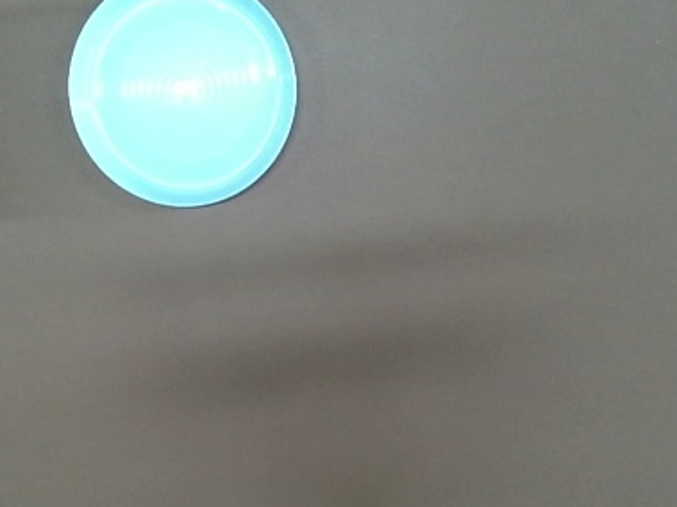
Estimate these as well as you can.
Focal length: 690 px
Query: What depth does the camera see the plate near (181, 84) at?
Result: 22.5 inches
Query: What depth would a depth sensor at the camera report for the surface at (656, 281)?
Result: 24.9 inches
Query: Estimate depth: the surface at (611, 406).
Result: 25.6 inches
